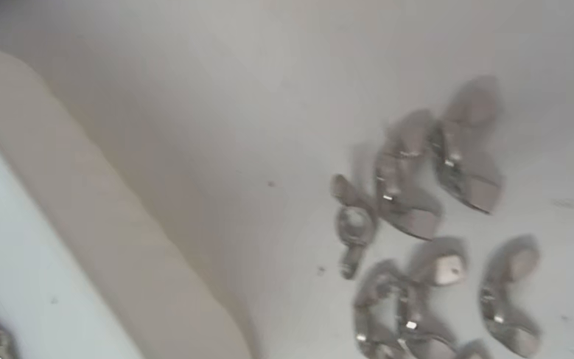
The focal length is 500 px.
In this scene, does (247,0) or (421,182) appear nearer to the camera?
(421,182)

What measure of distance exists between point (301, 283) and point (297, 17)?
96 mm

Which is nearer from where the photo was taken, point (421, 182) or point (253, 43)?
point (421, 182)

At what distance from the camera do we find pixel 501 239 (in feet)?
0.534

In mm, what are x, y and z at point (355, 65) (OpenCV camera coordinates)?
(27, -40, 182)

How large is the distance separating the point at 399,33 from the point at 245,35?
63mm

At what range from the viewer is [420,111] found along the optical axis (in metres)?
0.172

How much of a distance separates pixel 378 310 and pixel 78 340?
14.6 cm

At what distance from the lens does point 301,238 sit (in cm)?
19.3

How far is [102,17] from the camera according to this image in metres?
0.231

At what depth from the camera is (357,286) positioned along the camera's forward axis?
18.3cm

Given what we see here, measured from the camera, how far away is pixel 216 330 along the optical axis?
0.191 m

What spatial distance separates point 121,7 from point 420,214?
0.518ft

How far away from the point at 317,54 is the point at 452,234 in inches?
3.14

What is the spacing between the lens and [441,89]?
0.169 metres

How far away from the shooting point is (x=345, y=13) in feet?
0.601

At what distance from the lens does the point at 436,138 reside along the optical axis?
168 millimetres

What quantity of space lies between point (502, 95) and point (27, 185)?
15.9cm

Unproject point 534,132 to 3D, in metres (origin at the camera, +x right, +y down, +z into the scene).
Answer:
(0.082, -0.015, 0.158)

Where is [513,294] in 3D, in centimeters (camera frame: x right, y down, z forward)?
(7.6, 3.5, 16.1)
